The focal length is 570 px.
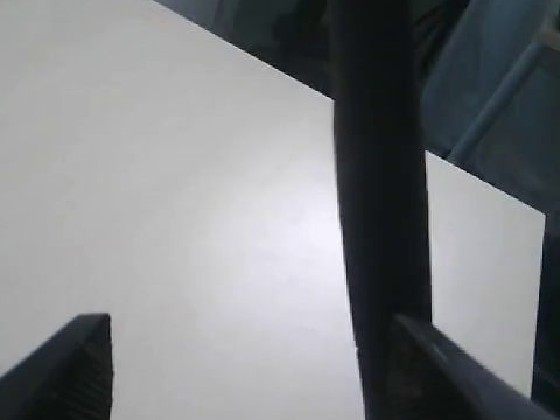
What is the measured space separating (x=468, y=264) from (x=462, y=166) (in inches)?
44.94

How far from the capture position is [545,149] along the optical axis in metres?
1.857

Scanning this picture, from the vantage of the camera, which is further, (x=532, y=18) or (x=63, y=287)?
(x=532, y=18)

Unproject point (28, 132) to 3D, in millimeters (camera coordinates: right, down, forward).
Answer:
(-223, -69, 501)

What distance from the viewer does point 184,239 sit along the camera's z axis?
476 millimetres

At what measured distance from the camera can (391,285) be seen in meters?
0.116

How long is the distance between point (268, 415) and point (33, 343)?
0.533 feet

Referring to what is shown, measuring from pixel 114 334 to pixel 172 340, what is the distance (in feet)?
0.131

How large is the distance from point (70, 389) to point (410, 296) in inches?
2.59

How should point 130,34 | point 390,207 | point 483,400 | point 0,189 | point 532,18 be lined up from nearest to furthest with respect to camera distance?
point 483,400, point 390,207, point 0,189, point 130,34, point 532,18

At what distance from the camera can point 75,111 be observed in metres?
0.542

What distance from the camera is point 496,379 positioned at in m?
0.093

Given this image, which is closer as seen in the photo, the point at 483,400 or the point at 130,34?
the point at 483,400

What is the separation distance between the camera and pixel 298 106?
686 millimetres

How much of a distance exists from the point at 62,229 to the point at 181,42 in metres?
0.345

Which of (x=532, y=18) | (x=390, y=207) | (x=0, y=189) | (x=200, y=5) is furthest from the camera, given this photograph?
(x=532, y=18)

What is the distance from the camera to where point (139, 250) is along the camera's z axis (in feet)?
1.481

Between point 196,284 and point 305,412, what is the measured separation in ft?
0.409

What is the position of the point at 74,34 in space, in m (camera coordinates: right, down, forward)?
(-0.231, -0.197, 0.635)

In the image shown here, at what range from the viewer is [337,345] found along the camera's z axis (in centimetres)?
45.4

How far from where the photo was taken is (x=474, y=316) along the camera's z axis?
533 mm

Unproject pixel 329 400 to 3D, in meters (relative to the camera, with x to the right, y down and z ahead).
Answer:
(0.035, 0.136, 0.416)

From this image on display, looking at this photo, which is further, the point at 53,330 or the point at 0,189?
the point at 0,189
